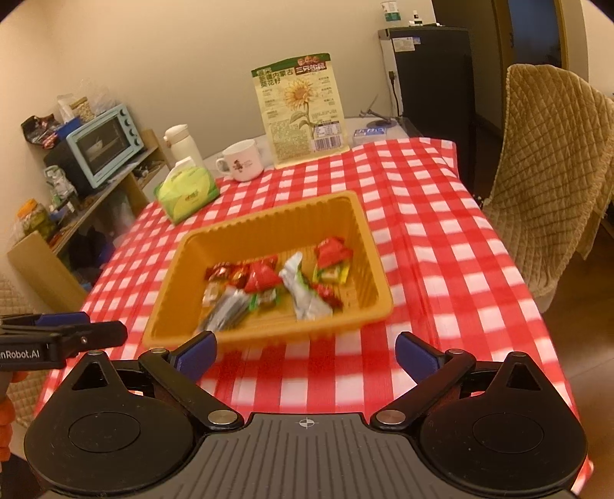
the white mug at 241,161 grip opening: 3 inches.
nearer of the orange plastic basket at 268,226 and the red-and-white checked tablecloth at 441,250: The red-and-white checked tablecloth.
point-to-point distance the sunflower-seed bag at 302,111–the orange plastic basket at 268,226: 15 inches.
